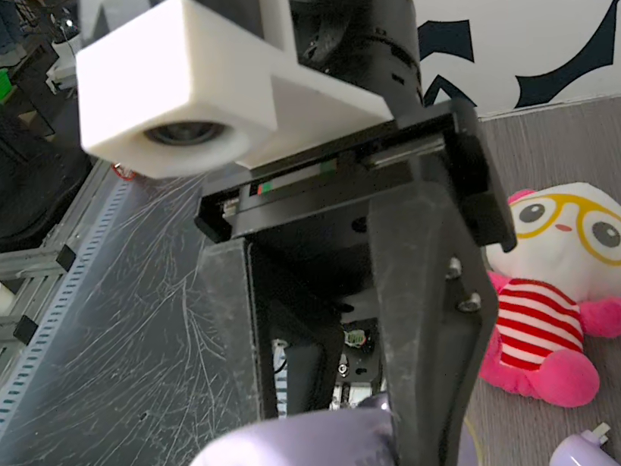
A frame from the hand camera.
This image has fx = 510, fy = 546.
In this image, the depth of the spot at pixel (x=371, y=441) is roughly 12.5 centimeters.
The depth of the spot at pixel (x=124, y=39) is 10.2 centimeters.
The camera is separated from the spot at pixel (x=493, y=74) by 69.0 centimeters.
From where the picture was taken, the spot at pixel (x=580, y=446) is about 36.9 centimeters away.
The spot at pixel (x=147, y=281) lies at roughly 68.4 centimeters from the camera.
